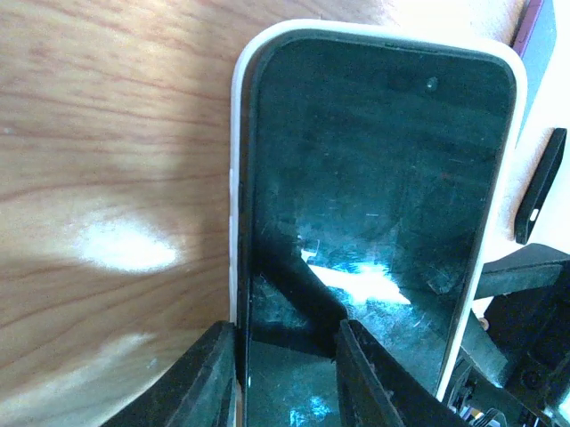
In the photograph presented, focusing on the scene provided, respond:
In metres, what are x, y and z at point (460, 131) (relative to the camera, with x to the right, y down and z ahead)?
(0.045, -0.021, 0.088)

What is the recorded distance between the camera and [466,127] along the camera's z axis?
88mm

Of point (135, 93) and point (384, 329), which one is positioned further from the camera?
point (384, 329)

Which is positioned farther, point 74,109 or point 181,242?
point 181,242

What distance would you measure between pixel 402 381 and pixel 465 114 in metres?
0.065

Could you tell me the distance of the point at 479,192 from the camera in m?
0.095

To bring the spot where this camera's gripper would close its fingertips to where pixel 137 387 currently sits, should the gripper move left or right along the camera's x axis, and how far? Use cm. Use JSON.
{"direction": "left", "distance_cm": 3.7}

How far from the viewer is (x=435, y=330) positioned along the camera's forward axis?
108 millimetres

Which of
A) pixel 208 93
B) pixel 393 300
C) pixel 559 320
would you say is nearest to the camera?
pixel 208 93

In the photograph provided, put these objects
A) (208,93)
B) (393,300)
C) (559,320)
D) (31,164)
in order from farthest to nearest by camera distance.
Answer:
(559,320) > (393,300) > (208,93) > (31,164)

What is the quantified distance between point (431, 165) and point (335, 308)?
0.151 feet

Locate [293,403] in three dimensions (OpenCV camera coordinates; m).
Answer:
(0.003, 0.057, 0.104)

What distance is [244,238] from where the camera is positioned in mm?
89

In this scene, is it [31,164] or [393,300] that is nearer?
[31,164]

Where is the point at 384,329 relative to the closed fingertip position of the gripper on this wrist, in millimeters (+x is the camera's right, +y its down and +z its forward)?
(29, -1, 8)

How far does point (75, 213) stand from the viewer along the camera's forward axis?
0.211ft

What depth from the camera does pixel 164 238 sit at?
8.0 centimetres

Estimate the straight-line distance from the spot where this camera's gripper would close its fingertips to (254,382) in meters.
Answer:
0.017

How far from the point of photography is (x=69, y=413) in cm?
7.4

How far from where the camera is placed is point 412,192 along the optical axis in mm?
92

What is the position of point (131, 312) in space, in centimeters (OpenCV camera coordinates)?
(-3.4, 2.2, 7.8)

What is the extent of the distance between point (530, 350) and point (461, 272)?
0.090m

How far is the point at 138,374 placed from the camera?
0.277 feet

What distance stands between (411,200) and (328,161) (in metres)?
0.026

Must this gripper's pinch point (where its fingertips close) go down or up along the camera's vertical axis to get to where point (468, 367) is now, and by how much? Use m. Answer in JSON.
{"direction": "down", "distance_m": 0.133}
